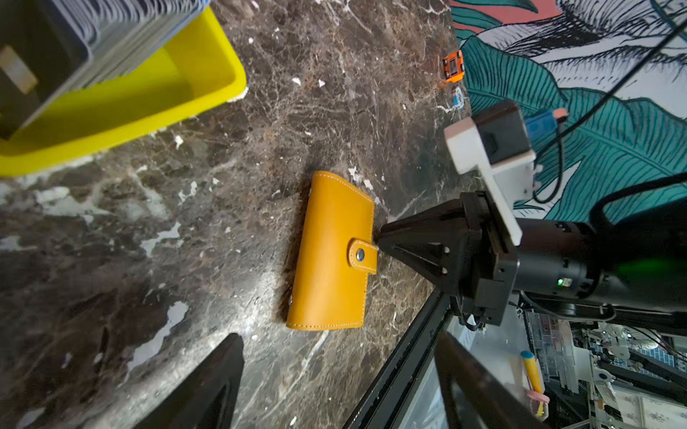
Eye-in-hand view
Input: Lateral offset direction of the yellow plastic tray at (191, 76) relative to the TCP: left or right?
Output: It's left for the yellow plastic tray at (191, 76).
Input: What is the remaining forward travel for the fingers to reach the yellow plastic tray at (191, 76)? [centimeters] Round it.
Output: 9cm in the pointing direction.
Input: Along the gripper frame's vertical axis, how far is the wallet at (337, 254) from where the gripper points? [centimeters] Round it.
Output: The gripper should go 2cm down.
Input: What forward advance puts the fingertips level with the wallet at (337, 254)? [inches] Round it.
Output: 3in from the fingertips.
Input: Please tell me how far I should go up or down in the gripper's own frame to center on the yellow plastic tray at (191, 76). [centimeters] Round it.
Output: It's 9cm up.
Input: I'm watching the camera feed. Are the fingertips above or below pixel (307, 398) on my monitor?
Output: The fingertips appear above pixel (307, 398) in the picture.
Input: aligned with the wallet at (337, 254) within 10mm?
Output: Nope.
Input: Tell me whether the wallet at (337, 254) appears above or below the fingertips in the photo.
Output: In the photo, the wallet at (337, 254) is above the fingertips.
